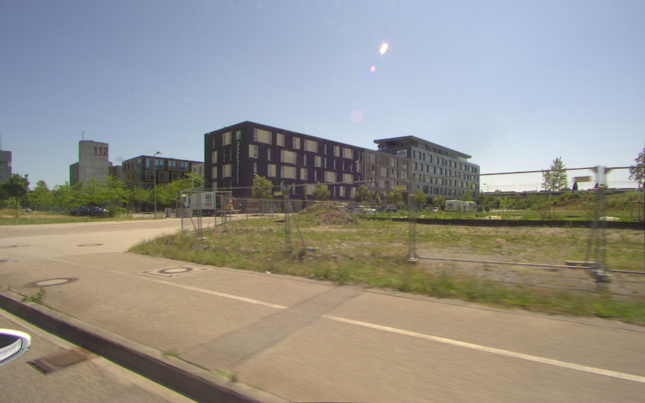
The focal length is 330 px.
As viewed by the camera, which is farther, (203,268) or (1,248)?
(1,248)

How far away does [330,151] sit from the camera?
2988 inches

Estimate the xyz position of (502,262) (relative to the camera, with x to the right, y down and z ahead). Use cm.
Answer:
(425, 124, 780)

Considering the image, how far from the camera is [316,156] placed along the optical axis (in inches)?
2883

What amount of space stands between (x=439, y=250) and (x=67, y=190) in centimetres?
7523

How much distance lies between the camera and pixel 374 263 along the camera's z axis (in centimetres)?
721

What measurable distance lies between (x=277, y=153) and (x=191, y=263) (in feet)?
190

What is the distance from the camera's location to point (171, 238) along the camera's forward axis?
1082 cm

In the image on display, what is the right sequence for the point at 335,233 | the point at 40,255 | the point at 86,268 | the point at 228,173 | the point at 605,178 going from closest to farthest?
1. the point at 605,178
2. the point at 86,268
3. the point at 40,255
4. the point at 335,233
5. the point at 228,173

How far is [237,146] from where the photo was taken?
61.7m

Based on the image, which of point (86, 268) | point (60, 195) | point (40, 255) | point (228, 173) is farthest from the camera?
point (60, 195)

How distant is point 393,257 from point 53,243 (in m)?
12.2

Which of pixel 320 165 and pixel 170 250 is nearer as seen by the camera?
pixel 170 250

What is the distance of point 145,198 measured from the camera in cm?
7734

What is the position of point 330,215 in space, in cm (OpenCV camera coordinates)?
(57, 61, 2649)

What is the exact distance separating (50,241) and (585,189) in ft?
55.2

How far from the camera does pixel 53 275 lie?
6542 millimetres

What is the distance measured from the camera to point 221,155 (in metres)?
65.6

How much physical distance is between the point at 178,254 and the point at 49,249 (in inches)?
194

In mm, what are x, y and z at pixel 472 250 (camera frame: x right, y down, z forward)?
(4682, 1285, 10305)

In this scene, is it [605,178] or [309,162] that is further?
[309,162]

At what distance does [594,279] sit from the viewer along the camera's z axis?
6047 mm

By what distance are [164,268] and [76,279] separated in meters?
1.56
